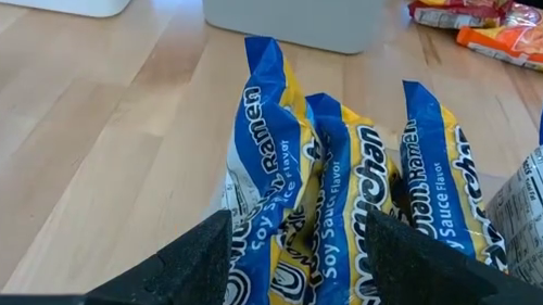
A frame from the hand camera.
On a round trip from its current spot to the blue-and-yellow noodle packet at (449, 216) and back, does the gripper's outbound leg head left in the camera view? No.
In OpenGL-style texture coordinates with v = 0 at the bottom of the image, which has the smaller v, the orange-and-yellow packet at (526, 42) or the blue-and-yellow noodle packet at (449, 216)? The blue-and-yellow noodle packet.
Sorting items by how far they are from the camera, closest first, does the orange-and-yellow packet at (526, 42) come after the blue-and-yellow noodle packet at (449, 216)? Yes.
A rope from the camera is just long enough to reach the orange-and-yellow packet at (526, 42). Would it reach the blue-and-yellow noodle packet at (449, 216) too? Yes.
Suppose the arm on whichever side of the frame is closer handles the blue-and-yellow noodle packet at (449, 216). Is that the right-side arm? Yes.
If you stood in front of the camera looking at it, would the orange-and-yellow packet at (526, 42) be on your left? Yes.
